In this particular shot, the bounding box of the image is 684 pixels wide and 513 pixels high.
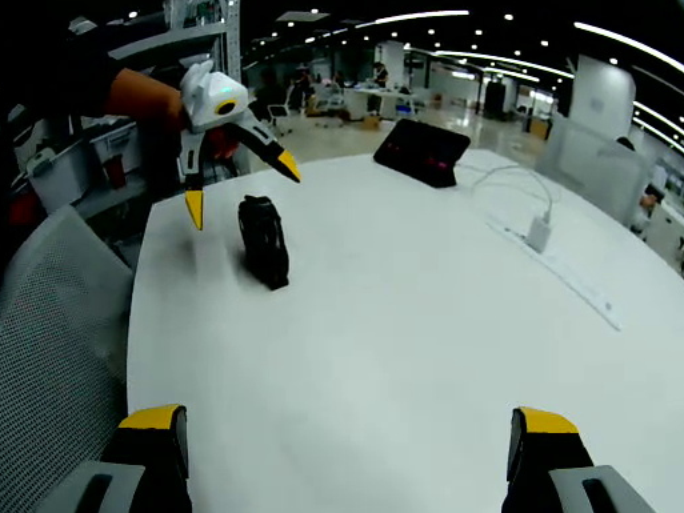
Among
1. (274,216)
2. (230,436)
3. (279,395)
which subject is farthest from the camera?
(274,216)

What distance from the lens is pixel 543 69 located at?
11.394ft

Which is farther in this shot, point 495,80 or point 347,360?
point 495,80

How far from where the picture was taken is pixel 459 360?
236 millimetres

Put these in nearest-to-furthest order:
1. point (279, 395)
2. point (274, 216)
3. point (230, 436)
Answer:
point (230, 436) → point (279, 395) → point (274, 216)

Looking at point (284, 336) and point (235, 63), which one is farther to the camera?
point (235, 63)

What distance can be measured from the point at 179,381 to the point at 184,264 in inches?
7.85

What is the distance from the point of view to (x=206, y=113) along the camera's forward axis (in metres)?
0.276

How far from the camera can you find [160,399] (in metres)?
0.198

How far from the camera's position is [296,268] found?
1.156ft

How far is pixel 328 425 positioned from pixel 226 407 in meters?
0.090

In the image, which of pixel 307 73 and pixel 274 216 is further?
pixel 307 73

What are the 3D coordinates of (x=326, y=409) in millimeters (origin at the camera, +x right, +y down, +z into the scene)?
(-13, 122, 202)

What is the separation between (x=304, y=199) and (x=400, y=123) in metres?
0.375

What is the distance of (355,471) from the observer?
0.520 ft

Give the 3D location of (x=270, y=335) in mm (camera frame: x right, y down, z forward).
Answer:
(-72, 78, 267)

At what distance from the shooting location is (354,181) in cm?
58.0

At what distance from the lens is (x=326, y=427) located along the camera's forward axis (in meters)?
0.189

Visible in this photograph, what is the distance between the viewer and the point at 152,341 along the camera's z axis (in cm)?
25.4

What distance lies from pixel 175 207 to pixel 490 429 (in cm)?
65.7

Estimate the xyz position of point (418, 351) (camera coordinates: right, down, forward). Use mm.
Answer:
(71, 89, 249)

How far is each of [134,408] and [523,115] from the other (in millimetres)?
6053

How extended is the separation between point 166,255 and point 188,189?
0.144m
